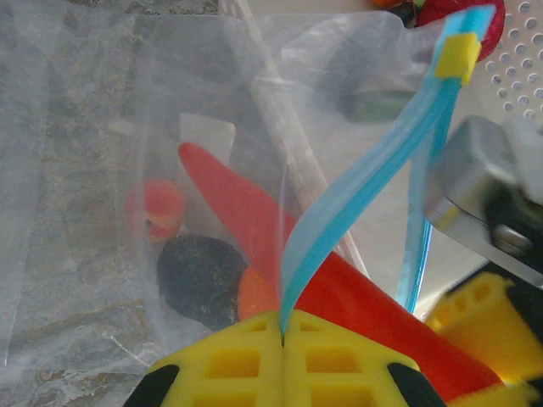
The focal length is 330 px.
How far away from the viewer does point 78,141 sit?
0.834 ft

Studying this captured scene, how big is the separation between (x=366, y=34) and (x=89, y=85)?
0.821 ft

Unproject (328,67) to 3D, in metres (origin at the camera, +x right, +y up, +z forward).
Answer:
(0.049, 0.125, 0.304)

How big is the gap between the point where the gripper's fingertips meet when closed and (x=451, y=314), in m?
0.102

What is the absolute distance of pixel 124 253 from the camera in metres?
0.254

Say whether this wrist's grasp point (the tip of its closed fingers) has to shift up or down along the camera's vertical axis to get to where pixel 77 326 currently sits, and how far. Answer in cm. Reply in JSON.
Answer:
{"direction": "down", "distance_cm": 5.5}

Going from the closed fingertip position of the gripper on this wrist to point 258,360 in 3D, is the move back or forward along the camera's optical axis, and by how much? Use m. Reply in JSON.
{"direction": "back", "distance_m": 0.024}

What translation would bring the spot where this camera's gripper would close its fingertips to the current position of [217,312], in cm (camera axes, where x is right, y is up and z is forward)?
(-4.7, -5.1, 17.0)

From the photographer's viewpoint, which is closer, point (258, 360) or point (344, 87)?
point (258, 360)

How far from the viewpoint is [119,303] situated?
250 mm

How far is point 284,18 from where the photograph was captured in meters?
0.299

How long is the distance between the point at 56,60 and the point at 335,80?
9.09 inches

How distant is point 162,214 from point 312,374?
0.742 ft

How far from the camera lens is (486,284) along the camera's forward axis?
14.1 cm

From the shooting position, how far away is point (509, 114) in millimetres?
330

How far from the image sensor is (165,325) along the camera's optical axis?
0.256 metres

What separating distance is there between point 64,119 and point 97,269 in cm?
11.7

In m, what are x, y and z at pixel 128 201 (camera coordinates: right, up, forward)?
(-0.115, 0.002, 0.258)

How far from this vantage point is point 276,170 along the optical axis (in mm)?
288

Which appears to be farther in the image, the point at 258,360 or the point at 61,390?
the point at 61,390

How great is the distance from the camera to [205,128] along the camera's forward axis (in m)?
0.278

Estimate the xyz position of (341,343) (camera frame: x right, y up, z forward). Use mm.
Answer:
(14, -30, 70)

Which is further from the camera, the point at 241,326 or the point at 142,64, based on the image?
the point at 142,64

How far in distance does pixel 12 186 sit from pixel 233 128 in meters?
0.171

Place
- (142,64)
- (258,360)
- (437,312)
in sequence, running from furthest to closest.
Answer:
(142,64), (437,312), (258,360)

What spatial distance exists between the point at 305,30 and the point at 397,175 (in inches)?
6.25

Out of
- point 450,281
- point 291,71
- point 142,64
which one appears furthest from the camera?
point 450,281
